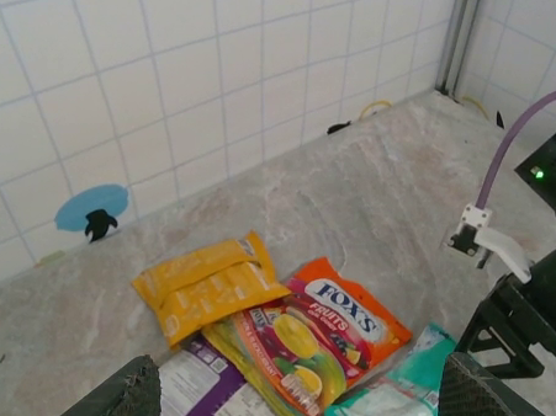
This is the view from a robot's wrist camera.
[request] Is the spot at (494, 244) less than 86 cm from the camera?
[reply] Yes.
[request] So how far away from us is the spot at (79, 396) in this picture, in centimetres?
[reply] 45.3 cm.
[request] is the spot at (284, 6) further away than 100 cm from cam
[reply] No.
